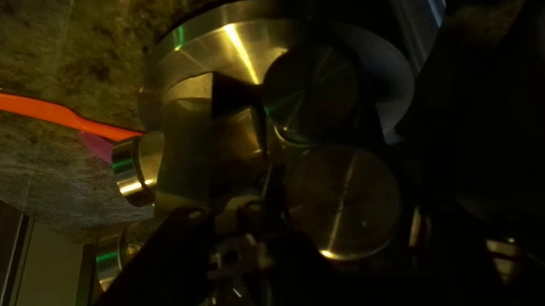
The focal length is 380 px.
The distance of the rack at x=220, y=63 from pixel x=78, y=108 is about 14.3 centimeters.
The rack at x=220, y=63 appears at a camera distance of 21.3 centimeters.
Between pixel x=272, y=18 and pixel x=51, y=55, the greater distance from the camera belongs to pixel x=51, y=55.
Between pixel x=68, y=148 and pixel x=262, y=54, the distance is 23.0 centimeters.
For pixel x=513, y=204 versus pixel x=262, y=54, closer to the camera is pixel x=262, y=54.
